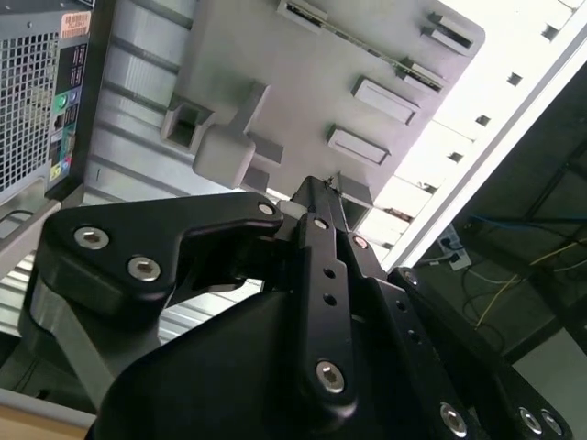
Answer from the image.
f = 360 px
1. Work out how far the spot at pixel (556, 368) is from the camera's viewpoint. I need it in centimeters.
151.5 centimeters
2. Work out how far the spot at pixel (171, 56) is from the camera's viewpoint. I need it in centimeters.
31.1 centimeters
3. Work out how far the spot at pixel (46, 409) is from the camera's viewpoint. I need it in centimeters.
90.7 centimeters
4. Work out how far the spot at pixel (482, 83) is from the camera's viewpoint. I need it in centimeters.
31.4 centimeters
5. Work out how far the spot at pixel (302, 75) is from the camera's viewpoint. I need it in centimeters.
30.8 centimeters
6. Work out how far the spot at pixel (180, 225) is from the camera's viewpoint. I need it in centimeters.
8.8 centimeters
